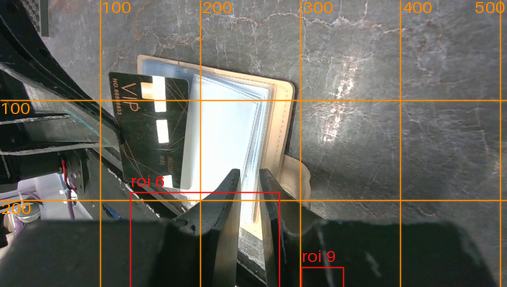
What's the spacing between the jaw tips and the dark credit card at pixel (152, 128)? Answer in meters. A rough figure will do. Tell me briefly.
Around 0.08 m to the dark credit card at pixel (152, 128).

